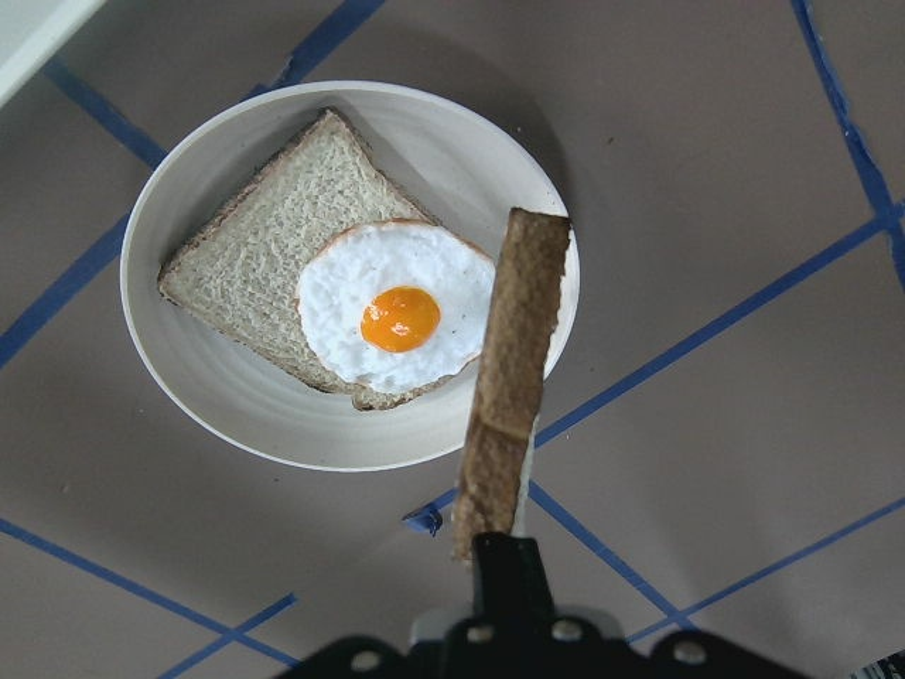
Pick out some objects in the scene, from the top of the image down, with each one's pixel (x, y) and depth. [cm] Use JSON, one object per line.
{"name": "white oval bowl", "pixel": [467, 171], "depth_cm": 27.8}
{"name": "fried egg", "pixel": [400, 306], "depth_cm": 28.6}

